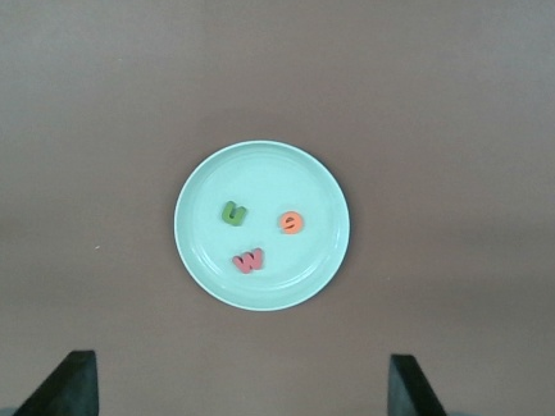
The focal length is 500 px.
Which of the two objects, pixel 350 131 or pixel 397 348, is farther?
pixel 397 348

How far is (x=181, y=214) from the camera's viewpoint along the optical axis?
56.7 cm

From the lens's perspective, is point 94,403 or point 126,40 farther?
point 126,40

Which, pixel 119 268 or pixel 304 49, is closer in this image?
pixel 304 49

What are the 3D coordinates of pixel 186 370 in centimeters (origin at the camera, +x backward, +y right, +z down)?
(-63.0, -11.4, 20.3)

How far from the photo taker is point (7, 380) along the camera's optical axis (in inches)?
25.39

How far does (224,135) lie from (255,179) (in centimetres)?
6.2

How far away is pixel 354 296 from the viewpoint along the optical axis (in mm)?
599

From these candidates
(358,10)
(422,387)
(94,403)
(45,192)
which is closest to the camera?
(422,387)

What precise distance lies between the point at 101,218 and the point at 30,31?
0.747 feet

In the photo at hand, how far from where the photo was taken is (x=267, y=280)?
0.593 meters

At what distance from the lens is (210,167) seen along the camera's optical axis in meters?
0.556

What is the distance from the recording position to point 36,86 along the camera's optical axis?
0.563 m

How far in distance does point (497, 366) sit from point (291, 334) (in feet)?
0.836

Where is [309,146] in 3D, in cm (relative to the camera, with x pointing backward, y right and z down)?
(-56.4, 3.7, -7.1)

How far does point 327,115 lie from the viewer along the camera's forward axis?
555 mm

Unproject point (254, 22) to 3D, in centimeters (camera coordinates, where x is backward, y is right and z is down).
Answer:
(-53.7, -2.5, -20.5)

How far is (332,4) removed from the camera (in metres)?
0.529

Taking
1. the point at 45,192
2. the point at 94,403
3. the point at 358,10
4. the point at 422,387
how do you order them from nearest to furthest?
1. the point at 422,387
2. the point at 94,403
3. the point at 358,10
4. the point at 45,192

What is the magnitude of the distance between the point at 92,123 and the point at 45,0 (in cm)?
14.5

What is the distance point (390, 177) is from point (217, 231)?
210mm

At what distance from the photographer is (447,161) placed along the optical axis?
0.560m

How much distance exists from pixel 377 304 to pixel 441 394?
14.5 cm
